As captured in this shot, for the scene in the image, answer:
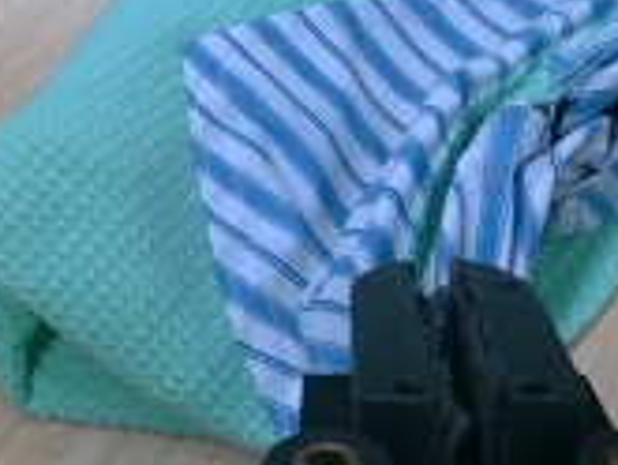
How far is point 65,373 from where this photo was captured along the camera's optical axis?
0.154 metres

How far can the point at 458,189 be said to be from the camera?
0.437ft

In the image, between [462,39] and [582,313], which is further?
[462,39]

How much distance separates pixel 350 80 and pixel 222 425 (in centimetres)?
7.1

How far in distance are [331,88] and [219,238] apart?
42 mm

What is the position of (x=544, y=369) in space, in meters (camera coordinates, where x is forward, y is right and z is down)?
(0.077, 0.023, 0.013)

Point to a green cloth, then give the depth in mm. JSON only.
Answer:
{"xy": [117, 189], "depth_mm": 146}

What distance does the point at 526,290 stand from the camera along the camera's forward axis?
3.65 inches

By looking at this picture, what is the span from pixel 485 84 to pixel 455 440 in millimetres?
89

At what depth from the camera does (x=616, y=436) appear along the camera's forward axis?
71mm

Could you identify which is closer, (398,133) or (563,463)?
(563,463)

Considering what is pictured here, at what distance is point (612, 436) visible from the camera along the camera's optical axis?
7.1 cm

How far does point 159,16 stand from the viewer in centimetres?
16.3

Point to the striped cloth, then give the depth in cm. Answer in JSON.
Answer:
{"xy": [398, 118], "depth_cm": 16.3}

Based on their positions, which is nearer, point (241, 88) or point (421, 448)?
point (421, 448)

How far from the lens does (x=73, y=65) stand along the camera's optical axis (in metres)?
0.158

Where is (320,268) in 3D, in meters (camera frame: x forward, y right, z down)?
(0.138, 0.002, 0.006)

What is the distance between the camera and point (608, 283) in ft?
0.497

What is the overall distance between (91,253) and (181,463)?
4.1 cm
